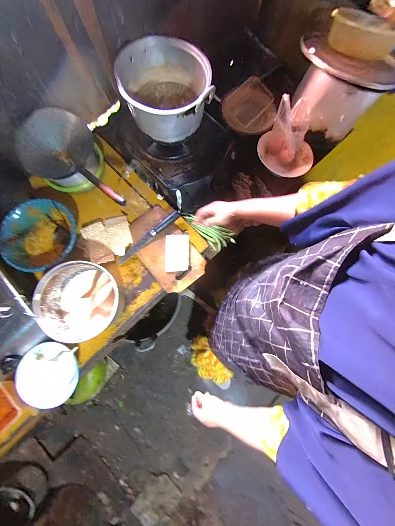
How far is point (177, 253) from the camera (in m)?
0.614
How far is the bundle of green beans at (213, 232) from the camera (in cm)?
67.4
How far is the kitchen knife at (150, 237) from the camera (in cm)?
63.3
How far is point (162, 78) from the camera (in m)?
0.479
